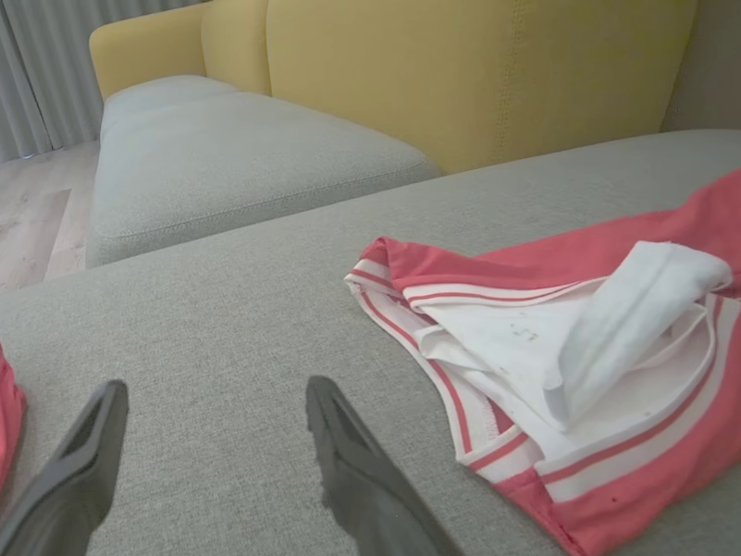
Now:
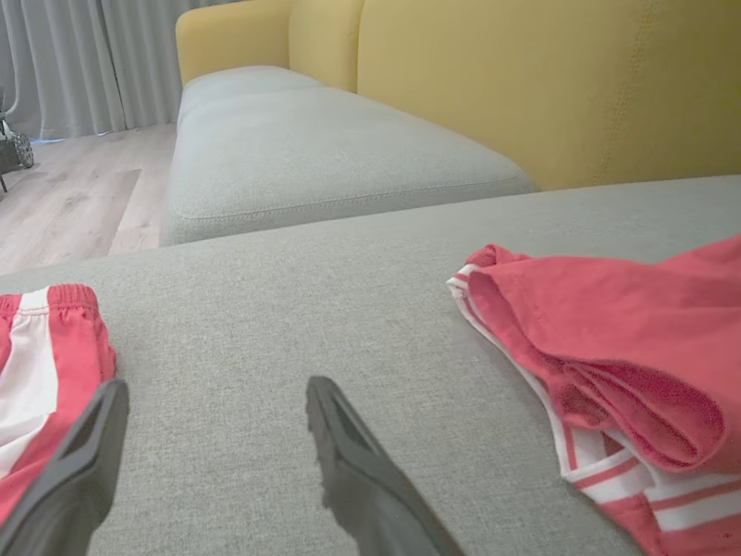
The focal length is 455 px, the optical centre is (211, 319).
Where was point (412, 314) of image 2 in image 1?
[317, 314]
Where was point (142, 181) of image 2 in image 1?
[72, 201]
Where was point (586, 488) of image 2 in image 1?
[481, 469]
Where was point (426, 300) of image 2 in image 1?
[330, 298]
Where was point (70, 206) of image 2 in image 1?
[2, 235]
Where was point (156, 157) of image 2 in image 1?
[85, 175]
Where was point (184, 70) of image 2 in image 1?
[103, 86]
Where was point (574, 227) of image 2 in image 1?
[467, 209]
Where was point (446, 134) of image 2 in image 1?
[355, 129]
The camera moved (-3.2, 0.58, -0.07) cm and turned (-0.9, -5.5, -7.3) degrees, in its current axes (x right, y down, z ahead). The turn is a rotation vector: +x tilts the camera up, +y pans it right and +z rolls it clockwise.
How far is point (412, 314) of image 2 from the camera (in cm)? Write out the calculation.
In image 1: (317, 314)
Lens distortion: small
Corrected for the turn = (317, 314) rotated by (0.9, 5.5, 7.3) degrees = (364, 323)
Shift in x = 364 - 412 = -48 px
Pixels from centre = 364 - 211 = 153 px
Depth = (focal length × move right - pixels from centre × move ahead) / shift = (455 × (-3.2) - 153 × (-0.07)) / (-48) = (-1456 - (-10.71)) / (-48) = -1445.29 / (-48) = 30.1 cm
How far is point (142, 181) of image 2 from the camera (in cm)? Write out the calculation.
In image 1: (72, 201)
Lens distortion: small
Corrected for the turn = (72, 201) rotated by (0.9, 5.5, 7.3) degrees = (134, 182)
Shift in x = 134 - 142 = -8 px, too small to triangulate
Depth by eye ≈ 220.5 cm
